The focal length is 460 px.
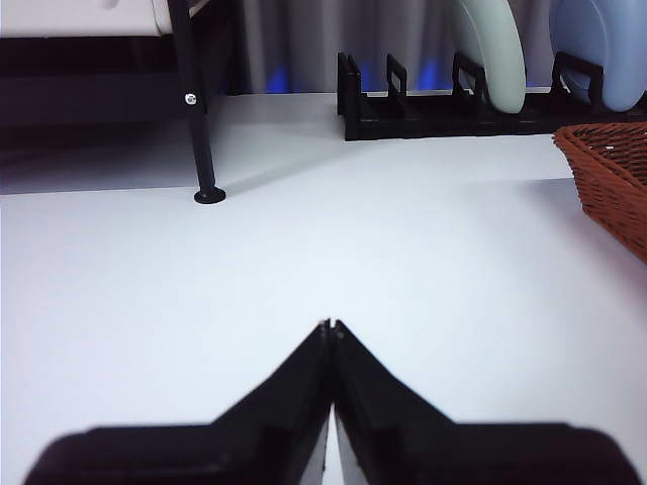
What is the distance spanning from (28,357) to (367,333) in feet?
0.65

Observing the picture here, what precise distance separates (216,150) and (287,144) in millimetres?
83

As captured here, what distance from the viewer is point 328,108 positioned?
67.7 cm

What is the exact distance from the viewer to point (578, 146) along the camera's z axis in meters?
0.37

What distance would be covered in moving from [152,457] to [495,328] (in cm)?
26.5

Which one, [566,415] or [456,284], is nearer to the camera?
[566,415]

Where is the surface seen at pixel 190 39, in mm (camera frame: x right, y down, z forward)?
(-106, -154, 348)

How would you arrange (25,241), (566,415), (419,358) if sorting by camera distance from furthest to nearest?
1. (25,241)
2. (419,358)
3. (566,415)

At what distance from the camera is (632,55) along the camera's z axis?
1.676ft

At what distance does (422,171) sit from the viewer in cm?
48.8

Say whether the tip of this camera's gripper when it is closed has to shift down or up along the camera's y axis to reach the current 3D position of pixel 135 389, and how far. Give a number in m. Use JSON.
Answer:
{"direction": "down", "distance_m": 0.052}

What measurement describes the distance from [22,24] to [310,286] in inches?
11.21

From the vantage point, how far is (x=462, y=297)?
311 millimetres

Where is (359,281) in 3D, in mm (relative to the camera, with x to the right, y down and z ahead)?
(20, 27, 327)

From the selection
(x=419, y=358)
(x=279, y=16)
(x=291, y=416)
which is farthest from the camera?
(x=279, y=16)

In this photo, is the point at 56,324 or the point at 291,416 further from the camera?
the point at 56,324

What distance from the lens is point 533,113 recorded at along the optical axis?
1.910 ft

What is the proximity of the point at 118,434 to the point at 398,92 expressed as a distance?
0.60 metres

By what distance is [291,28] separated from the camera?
0.72 meters

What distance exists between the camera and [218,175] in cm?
47.8

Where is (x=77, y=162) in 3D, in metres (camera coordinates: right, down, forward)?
(-0.278, -0.089, 0.505)

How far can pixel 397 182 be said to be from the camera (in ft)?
1.53

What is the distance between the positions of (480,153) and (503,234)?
18.1 cm

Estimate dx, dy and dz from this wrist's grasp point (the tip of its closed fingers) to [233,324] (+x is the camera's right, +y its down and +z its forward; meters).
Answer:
(-0.062, 0.025, 0.157)

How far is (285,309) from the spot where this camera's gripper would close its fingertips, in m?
0.17

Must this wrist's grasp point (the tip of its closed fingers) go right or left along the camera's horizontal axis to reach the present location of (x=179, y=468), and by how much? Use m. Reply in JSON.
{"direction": "left", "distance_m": 0.017}
